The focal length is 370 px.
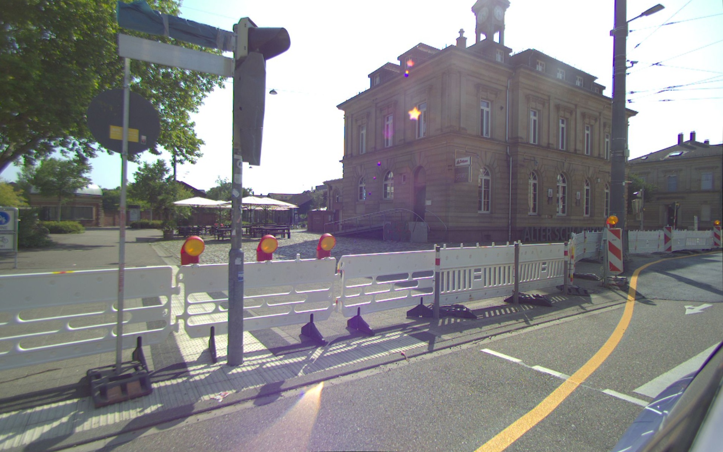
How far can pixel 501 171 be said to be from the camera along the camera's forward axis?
74.4 feet

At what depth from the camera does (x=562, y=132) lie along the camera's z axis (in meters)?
25.7

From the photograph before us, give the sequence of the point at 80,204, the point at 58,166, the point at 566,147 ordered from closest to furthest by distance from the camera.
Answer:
the point at 566,147, the point at 58,166, the point at 80,204

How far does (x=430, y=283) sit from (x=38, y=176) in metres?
35.0

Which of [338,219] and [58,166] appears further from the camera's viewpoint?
[58,166]

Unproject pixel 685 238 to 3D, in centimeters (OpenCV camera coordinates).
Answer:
(1634, 79, 1856)

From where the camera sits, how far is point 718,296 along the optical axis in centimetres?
770

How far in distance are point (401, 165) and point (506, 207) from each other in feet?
22.8

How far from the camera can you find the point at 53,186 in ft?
101

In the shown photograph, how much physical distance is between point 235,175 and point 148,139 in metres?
0.87

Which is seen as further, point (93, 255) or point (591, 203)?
point (591, 203)

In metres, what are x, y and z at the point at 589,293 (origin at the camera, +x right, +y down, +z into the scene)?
(4.83, 1.44, 7.77)

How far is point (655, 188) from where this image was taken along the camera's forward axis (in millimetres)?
52510

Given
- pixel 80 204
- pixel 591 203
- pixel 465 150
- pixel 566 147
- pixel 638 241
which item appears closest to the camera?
pixel 638 241

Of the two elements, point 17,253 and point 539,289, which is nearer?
point 539,289

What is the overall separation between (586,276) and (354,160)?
21133 millimetres

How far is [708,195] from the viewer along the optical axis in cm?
4774

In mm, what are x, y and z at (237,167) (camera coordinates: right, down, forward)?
(-1263, -552, 3964)

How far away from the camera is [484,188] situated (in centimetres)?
2234

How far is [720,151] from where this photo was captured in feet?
152

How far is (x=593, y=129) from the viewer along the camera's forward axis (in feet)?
90.8

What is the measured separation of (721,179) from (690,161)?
3819mm

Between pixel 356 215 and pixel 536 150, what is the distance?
13.2 m
